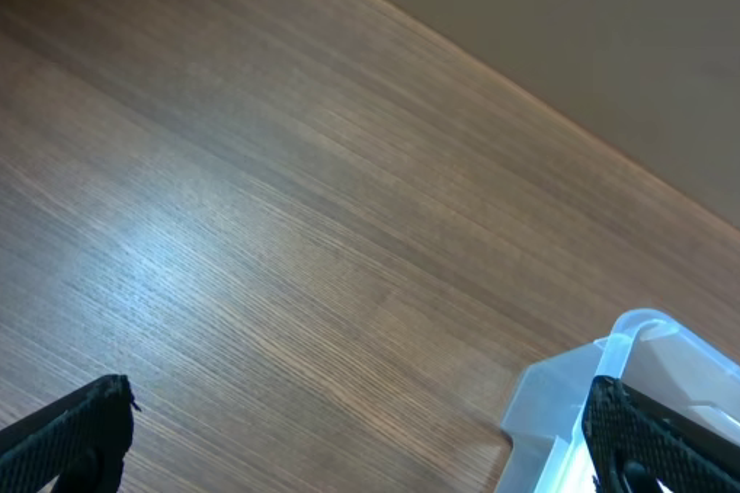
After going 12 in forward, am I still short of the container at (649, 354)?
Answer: Nope
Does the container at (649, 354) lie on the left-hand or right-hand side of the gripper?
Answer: Right, judging by the image.
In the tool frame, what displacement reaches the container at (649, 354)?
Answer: You'd move 7.4 in right, 5.3 in down and 6.7 in forward.
